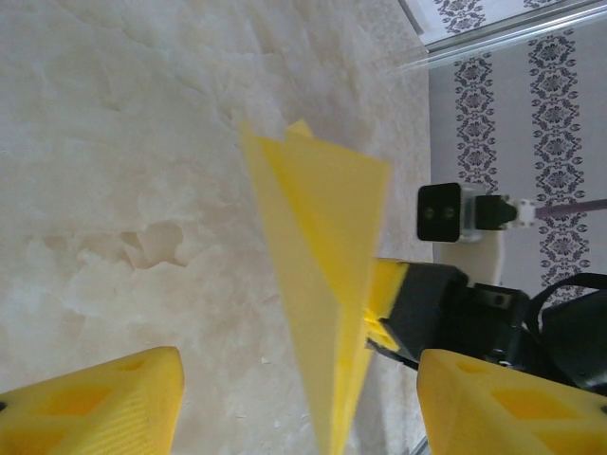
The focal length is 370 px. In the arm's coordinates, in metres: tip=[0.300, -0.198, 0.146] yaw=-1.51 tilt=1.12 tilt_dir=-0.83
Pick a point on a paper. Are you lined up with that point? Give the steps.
Paper: pixel (322, 237)
Going straight down, the gripper lands at: (48, 329)
Gap right in the image ≈ 0.060 m
Gap up in the image ≈ 0.041 m
Image right, in the arm's axes = (cos(yaw), sin(yaw)) = (cos(-1.51), sin(-1.51)) = (0.061, -0.998)
Image up, in the arm's axes = (-sin(yaw), cos(yaw)) = (0.998, 0.061)
Move = gap right · image right + gap up · image up = 0.060 · (0.061, -0.998) + 0.041 · (0.998, 0.061) = (0.045, -0.057) m
New position = tip + move = (0.300, -0.198) + (0.045, -0.057) = (0.345, -0.255) m
Length of the move = √(0.045² + (-0.057)²) = 0.073 m
Lined up (within 0.02 m)? 0.073 ≥ 0.02, so no
